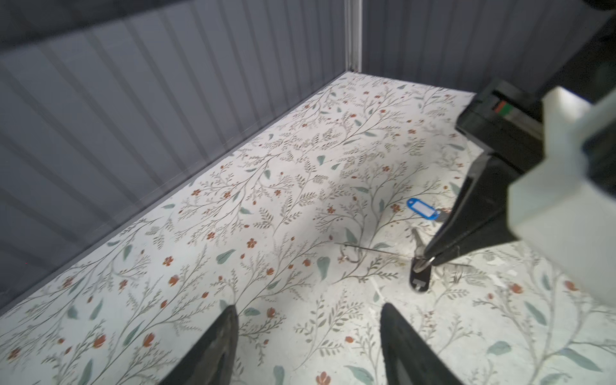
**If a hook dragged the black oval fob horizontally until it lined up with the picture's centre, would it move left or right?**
left

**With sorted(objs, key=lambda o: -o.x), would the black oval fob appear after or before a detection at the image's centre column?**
before

